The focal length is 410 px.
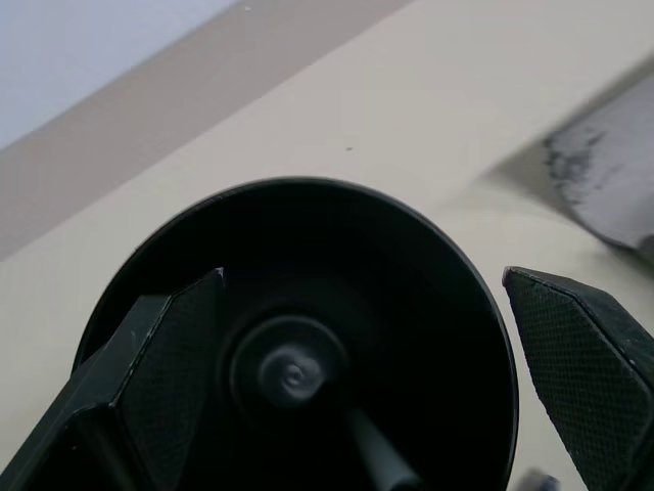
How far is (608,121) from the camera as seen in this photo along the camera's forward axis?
215 mm

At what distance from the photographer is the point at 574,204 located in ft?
0.644

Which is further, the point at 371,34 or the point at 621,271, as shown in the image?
the point at 371,34

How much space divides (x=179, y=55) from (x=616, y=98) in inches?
16.45

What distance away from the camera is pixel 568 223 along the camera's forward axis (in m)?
0.195

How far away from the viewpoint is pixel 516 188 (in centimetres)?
21.3

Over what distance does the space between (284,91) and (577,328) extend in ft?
1.016

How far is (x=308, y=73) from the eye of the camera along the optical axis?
33.7 centimetres

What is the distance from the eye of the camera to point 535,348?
8.9 cm

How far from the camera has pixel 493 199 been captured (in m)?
0.213

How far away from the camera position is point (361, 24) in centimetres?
35.2

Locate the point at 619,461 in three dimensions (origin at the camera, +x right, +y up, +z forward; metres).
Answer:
(0.045, -0.033, 0.061)

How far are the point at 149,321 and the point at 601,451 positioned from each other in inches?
3.10

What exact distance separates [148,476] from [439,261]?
94 millimetres

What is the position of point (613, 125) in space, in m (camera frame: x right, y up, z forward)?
(0.153, 0.066, 0.214)

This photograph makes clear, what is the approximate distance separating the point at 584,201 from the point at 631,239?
0.091 ft

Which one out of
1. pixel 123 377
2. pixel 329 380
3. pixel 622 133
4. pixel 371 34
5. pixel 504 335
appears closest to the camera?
pixel 123 377

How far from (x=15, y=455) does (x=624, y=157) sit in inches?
10.06

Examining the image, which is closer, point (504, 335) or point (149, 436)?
point (149, 436)

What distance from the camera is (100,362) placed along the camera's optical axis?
62mm

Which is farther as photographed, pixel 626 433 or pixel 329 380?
pixel 329 380

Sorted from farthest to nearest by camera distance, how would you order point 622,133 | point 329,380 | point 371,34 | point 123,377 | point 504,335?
point 371,34
point 622,133
point 329,380
point 504,335
point 123,377

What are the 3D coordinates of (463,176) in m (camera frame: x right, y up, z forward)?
(0.076, 0.040, 0.226)
